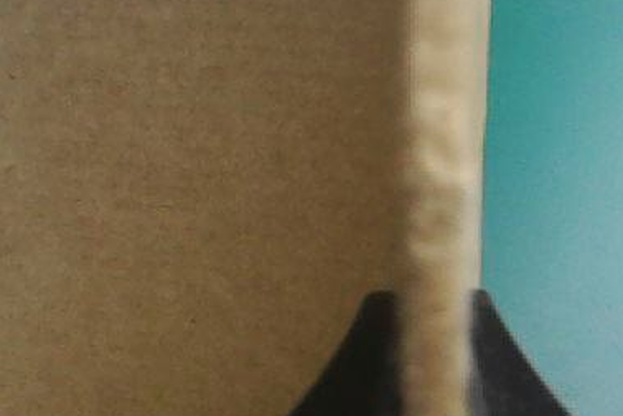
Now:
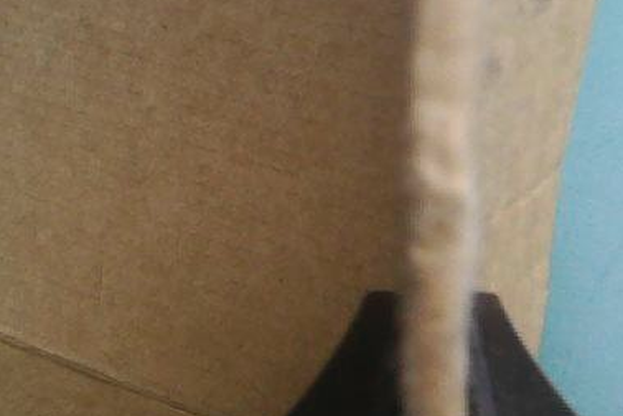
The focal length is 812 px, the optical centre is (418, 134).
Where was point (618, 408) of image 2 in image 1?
hidden
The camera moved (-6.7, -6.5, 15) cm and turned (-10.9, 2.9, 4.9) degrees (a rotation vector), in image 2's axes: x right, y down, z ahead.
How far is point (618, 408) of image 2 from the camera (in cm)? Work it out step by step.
Same point in image 1: hidden, so can't triangulate
Depth ≈ 34.6 cm
